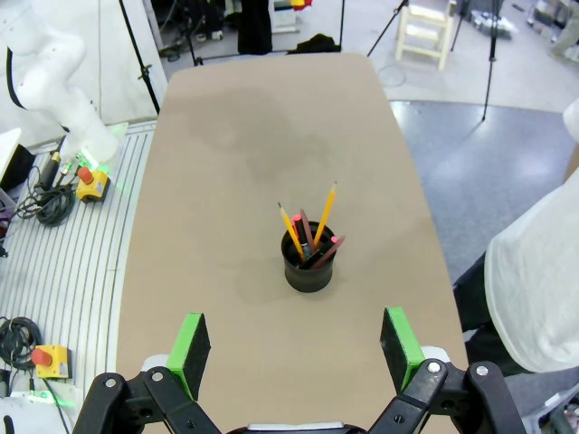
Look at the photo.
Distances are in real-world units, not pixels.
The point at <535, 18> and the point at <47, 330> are 607.9 centimetres apart.
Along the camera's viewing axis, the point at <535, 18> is 320.9 centimetres out.
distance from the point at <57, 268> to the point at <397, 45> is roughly 275.8 centimetres
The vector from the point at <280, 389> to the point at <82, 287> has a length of 56.7 centimetres.
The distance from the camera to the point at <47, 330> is 64.2 centimetres.
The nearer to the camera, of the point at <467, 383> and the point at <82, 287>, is the point at <467, 383>.
